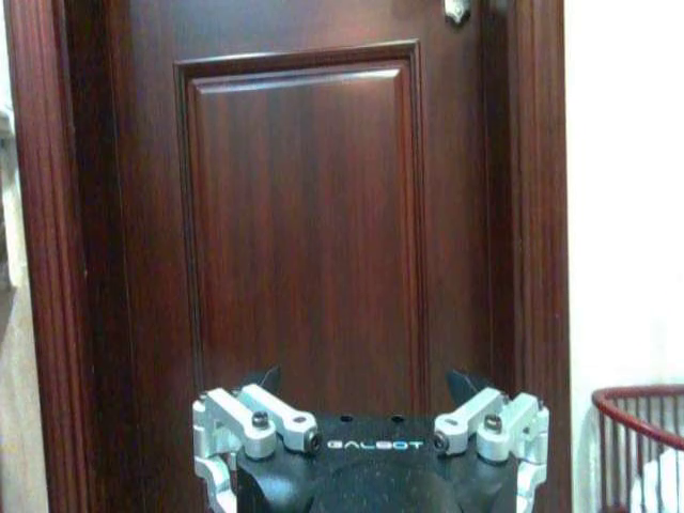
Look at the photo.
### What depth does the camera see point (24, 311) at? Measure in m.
It's 0.55 metres away.

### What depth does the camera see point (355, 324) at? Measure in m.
It's 0.66 metres away.

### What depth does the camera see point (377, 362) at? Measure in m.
It's 0.66 metres away.

